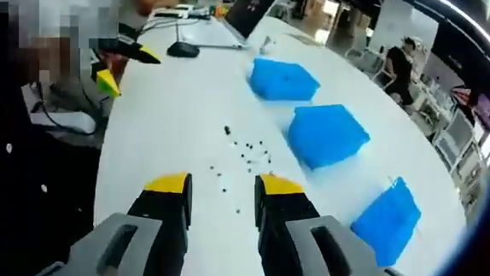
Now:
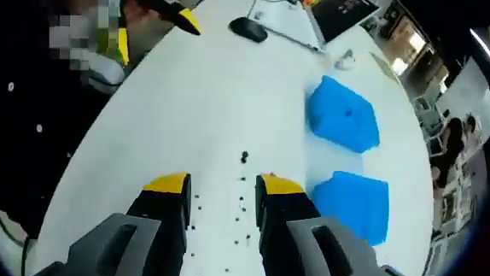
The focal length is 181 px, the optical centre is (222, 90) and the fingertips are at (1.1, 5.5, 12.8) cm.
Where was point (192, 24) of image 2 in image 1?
[152, 55]
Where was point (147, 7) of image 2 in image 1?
[111, 52]
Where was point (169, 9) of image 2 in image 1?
[130, 49]
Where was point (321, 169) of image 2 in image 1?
[285, 117]
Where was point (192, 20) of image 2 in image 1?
[151, 52]
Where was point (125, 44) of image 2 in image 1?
[113, 80]
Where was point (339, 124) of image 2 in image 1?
[282, 87]
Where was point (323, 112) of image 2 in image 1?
[265, 83]
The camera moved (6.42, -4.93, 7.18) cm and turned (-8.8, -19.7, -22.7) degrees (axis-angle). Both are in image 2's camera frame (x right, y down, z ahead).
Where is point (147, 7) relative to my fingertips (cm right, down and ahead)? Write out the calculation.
In image 1: (111, 52)
Lens distortion: too large to triangulate
Depth ≈ 25.7 cm
Right of the camera ≈ -12.5 cm
Down from the camera ≈ -13.7 cm
Offset = (right, down, depth) − fingertips = (-12.5, -13.7, 25.7) − (1.1, 5.5, 12.8) = (-13.6, -19.2, 12.9) cm
If I closed now, would that point be between the fingertips? no
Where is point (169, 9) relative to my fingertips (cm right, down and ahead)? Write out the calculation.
In image 1: (130, 49)
Lens distortion: too large to triangulate
Depth ≈ 24.8 cm
Right of the camera ≈ -8.2 cm
Down from the camera ≈ -12.3 cm
Offset = (right, down, depth) − fingertips = (-8.2, -12.3, 24.8) − (1.1, 5.5, 12.8) = (-9.3, -17.8, 12.0) cm
If I closed now, would that point be between the fingertips? no
